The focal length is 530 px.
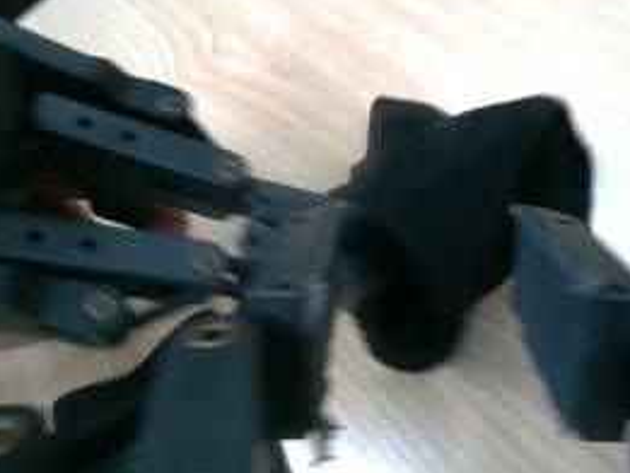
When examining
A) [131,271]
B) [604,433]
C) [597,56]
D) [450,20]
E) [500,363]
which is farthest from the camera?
[450,20]

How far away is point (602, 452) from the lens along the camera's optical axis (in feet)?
0.46

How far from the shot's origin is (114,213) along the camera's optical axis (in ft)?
0.54

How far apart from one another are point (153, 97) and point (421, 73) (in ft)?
0.42

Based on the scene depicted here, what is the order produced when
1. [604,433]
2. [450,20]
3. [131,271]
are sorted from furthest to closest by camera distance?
[450,20], [131,271], [604,433]

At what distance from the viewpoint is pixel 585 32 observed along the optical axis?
0.20m

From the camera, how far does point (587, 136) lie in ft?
0.60

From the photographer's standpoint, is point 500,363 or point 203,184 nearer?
point 203,184

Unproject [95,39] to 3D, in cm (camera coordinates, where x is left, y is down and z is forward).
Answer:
(14.4, -13.1, 36.2)

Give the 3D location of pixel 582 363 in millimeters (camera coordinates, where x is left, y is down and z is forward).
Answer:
(-38, 18, 70)

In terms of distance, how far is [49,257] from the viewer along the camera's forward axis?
0.12 metres

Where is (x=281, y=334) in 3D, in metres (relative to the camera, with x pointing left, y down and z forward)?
(0.004, 0.014, 0.074)

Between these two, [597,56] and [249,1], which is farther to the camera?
[249,1]

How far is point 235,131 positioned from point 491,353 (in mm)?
165

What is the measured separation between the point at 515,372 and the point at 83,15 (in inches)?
14.79

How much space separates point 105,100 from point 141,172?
22 mm

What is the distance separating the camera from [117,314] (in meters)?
0.12

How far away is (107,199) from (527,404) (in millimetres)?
139

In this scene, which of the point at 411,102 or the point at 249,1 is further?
the point at 249,1

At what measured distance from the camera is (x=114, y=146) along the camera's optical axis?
0.446ft

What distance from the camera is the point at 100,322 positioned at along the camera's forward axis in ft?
0.38

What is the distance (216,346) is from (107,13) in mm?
369

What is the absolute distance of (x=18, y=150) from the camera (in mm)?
134
